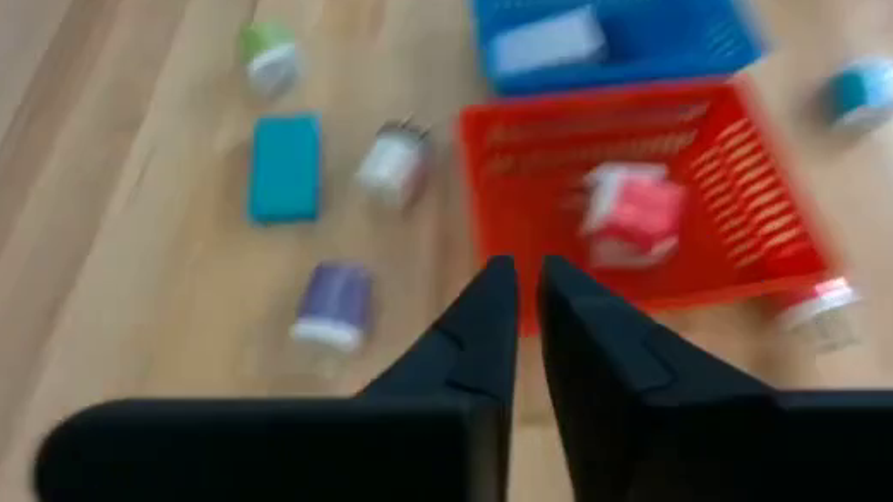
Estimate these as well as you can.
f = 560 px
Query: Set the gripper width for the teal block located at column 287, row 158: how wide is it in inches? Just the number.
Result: 1.4
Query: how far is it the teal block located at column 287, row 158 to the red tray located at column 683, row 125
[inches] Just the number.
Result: 8.6
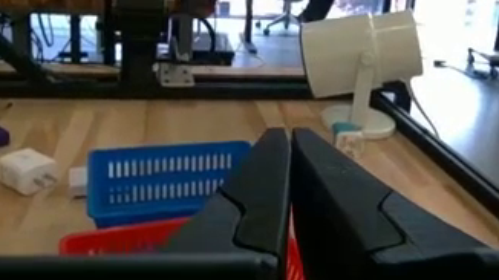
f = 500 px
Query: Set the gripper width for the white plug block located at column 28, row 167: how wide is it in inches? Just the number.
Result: 2.0
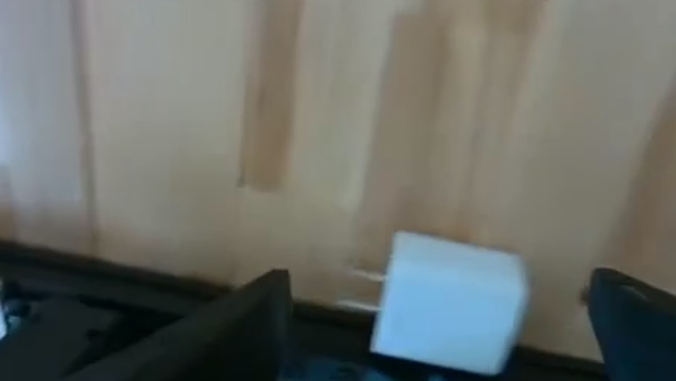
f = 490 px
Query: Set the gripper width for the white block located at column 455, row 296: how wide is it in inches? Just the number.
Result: 1.8
